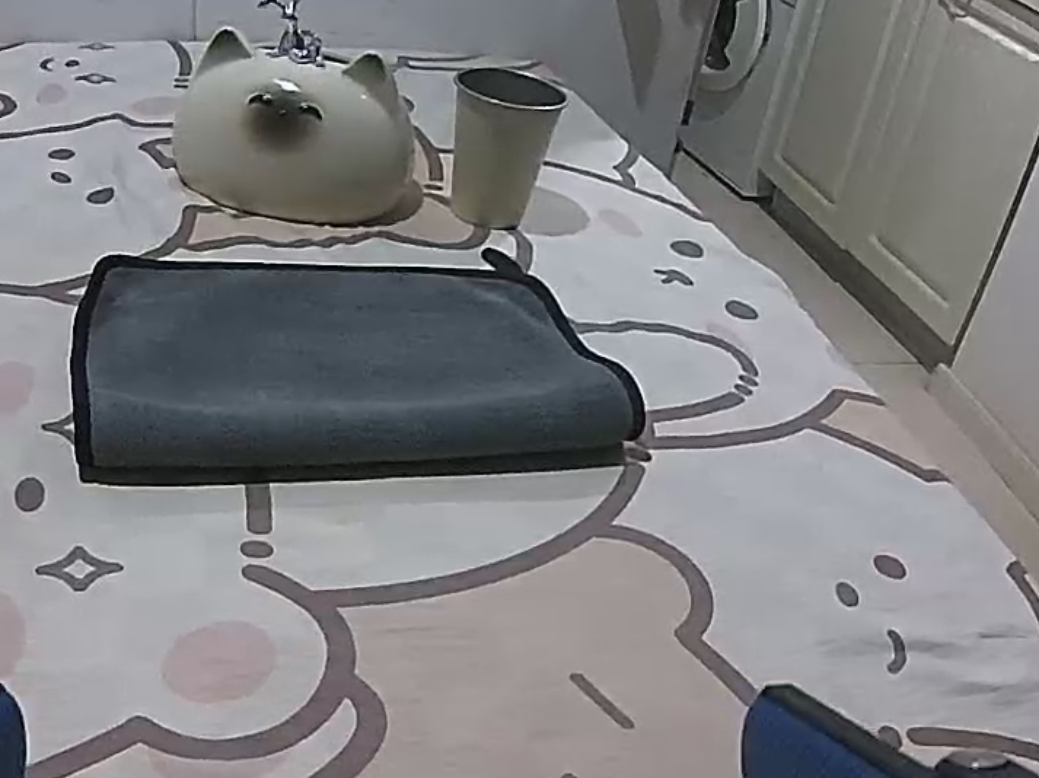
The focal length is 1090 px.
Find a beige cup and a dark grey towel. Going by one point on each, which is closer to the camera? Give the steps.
Beige cup: at (512, 111), depth ≈ 73.0 cm
Dark grey towel: at (204, 373), depth ≈ 56.9 cm
Depths: 56.9 < 73.0
Answer: dark grey towel
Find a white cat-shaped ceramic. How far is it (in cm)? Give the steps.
Position in the image: (277, 137)
Edges: (178, 110), (411, 150)
Apparent span = √((411 - 178)² + (150 - 110)²) = 236 px
True span ≈ 17.1 cm
Distance = focal length · true span / apparent span = 1090 · 17.1 / 236 = 79.0 cm
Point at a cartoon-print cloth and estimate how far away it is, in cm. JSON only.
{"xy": [423, 729], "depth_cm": 42.6}
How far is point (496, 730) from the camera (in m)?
0.431
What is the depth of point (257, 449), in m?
0.531
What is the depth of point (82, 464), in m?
0.521
